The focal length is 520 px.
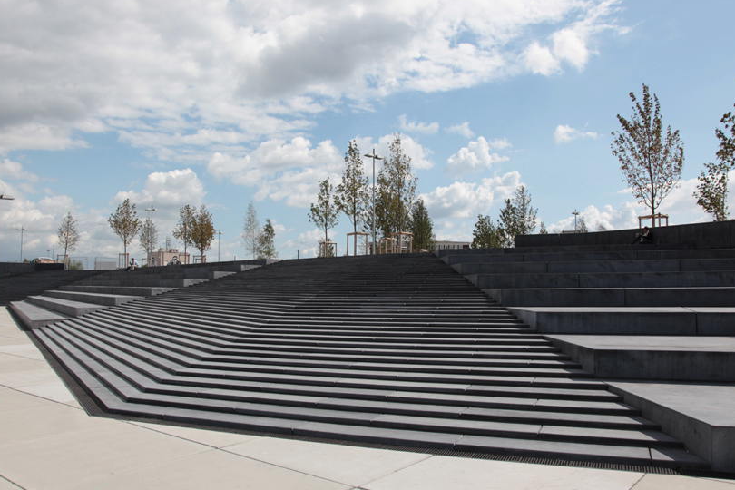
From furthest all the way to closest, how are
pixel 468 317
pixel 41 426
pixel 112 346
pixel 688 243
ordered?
1. pixel 688 243
2. pixel 112 346
3. pixel 468 317
4. pixel 41 426

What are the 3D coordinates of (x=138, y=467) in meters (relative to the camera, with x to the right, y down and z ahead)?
(-2.49, 2.42, 5.57)

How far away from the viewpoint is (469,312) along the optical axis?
1146 cm

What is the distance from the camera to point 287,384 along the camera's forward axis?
854 centimetres

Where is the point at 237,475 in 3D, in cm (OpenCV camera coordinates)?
(-135, 239, 533)

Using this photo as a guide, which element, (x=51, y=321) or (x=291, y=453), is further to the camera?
(x=51, y=321)

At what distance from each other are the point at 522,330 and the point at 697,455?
454 centimetres

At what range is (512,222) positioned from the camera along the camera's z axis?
152 ft

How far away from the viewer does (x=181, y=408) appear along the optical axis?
26.6ft

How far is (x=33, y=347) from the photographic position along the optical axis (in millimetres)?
15035

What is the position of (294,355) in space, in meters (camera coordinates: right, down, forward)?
(-1.41, 2.13, 9.99)

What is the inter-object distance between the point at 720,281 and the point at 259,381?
10.4 m

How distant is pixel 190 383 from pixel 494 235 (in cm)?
4704

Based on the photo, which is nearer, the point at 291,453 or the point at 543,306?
the point at 291,453

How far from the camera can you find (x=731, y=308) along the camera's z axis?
9877mm

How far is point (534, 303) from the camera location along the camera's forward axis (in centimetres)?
1172

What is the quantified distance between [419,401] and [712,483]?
355cm

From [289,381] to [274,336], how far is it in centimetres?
303

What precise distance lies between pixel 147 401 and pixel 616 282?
10381mm

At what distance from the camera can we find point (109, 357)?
39.4ft

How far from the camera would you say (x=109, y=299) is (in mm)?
21196

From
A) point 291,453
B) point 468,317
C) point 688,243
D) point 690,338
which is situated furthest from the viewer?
point 688,243

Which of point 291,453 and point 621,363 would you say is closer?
point 291,453
